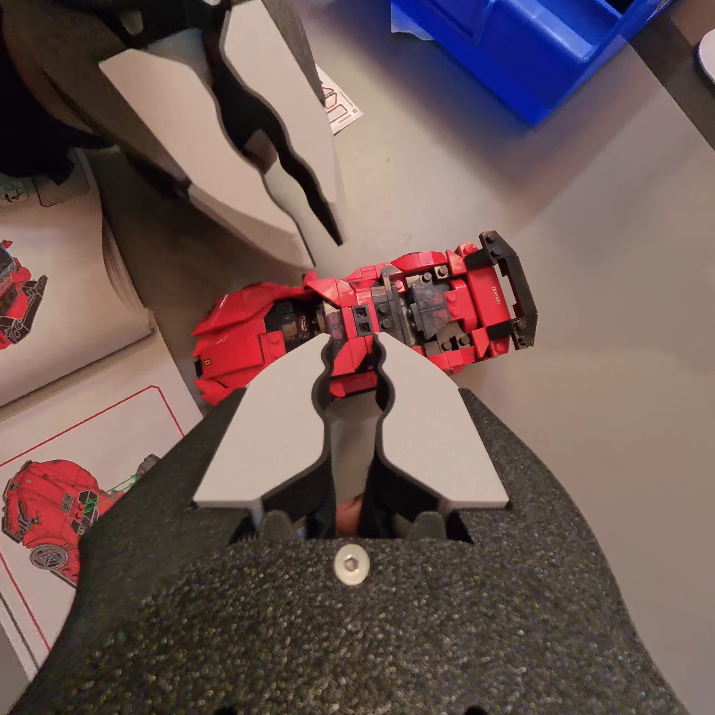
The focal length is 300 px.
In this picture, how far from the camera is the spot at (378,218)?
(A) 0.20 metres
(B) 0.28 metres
A
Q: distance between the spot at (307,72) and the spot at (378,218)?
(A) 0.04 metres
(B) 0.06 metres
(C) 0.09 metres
C
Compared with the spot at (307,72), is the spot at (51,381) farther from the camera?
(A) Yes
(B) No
A
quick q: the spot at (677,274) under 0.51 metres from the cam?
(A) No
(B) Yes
B
